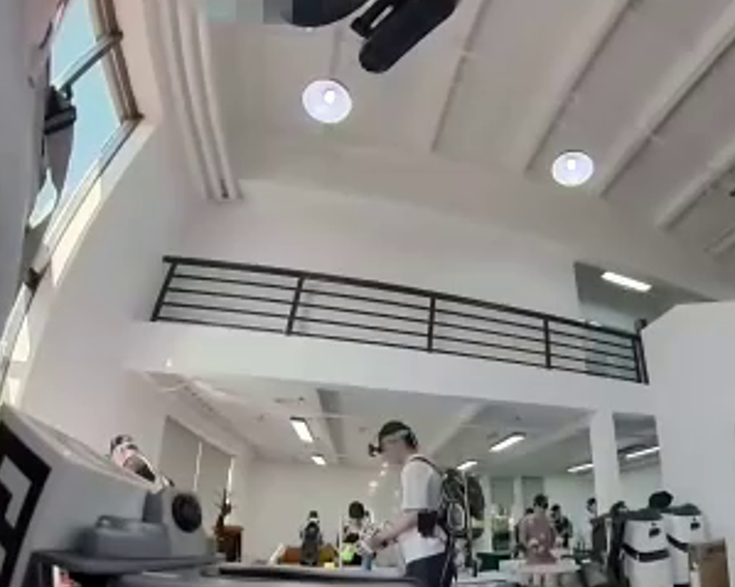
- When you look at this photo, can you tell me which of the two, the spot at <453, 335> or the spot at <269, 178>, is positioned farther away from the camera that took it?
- the spot at <269, 178>
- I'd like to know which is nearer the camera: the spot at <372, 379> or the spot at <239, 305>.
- the spot at <372, 379>
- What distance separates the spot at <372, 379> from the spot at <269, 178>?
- 3.11 m
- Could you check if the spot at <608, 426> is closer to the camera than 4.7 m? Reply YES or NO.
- YES
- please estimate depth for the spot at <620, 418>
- 3.66 m
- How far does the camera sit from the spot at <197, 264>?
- 4.50 m
